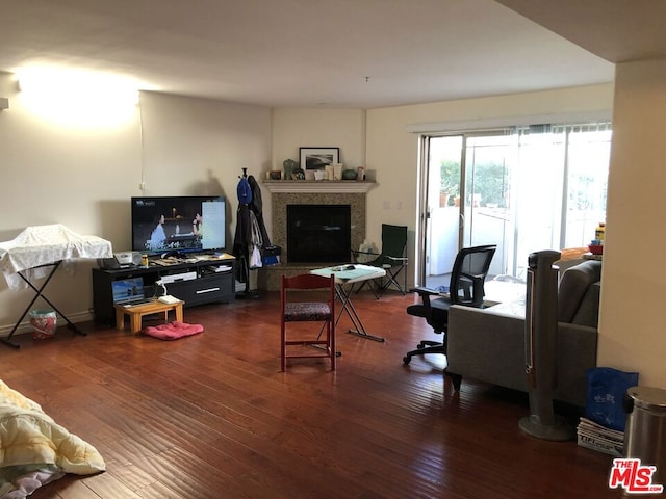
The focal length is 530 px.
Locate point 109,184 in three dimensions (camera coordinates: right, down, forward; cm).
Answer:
(-242, -71, 574)

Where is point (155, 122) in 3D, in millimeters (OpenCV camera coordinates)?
(-2032, -1460, 6059)

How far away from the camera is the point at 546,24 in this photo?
2.32m

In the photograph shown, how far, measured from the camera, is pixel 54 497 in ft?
8.24

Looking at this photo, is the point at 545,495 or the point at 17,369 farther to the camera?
the point at 17,369

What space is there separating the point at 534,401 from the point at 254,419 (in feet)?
5.55

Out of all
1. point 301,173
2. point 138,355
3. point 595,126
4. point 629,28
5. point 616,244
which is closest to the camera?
point 629,28

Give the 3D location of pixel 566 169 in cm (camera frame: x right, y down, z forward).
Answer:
(255, -87, 579)

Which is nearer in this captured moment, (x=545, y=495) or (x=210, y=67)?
(x=545, y=495)

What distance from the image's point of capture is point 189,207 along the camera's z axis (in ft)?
20.3

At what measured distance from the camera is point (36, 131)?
17.0 ft

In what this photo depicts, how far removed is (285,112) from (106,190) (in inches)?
105

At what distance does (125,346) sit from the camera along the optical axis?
478 centimetres

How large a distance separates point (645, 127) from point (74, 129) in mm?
5089

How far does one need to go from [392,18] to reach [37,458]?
3123 millimetres

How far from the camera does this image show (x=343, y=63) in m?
4.53

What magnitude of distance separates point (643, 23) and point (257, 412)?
293cm

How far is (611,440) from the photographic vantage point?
284 centimetres

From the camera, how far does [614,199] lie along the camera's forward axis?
292 cm

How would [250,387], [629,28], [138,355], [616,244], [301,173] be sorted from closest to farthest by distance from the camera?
[629,28] < [616,244] < [250,387] < [138,355] < [301,173]

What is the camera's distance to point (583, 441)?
294 cm

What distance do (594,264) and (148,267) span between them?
13.9ft
